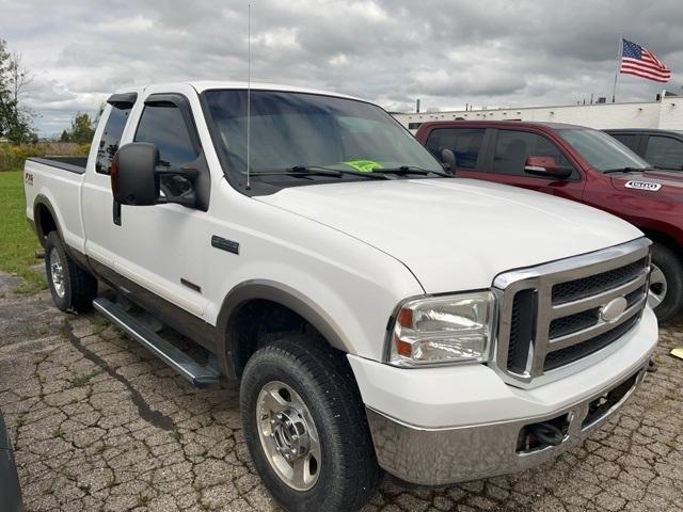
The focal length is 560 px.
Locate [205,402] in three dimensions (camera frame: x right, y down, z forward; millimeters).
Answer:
(-883, 953, 3646)

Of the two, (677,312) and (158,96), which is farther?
(677,312)

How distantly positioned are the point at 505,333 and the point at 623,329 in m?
0.99

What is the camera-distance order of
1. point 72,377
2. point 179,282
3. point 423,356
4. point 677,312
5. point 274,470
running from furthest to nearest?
point 677,312 > point 72,377 > point 179,282 > point 274,470 > point 423,356

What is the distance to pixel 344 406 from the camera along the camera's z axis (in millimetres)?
2154

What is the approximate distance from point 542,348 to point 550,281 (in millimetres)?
246

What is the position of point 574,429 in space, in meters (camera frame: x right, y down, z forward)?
(0.90, 0.67, 2.18)

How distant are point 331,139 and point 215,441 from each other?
1.88m

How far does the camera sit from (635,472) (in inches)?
117

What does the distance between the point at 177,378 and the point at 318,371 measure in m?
2.11

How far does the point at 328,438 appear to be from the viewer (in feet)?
7.12

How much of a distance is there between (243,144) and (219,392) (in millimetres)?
1739

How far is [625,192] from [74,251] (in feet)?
16.0

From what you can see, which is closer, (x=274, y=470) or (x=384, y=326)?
(x=384, y=326)

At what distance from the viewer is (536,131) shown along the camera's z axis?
19.5 ft

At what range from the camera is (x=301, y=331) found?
258 centimetres

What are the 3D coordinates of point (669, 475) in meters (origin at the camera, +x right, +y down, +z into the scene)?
(1.72, 1.15, 2.95)

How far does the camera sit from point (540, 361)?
2045 millimetres

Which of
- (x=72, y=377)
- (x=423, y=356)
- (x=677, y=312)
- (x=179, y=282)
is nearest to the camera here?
(x=423, y=356)

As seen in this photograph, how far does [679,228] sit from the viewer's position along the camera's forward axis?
4.77 metres

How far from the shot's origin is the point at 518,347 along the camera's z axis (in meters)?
2.03

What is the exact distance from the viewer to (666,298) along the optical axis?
4.97 metres

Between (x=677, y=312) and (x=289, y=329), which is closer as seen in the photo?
(x=289, y=329)
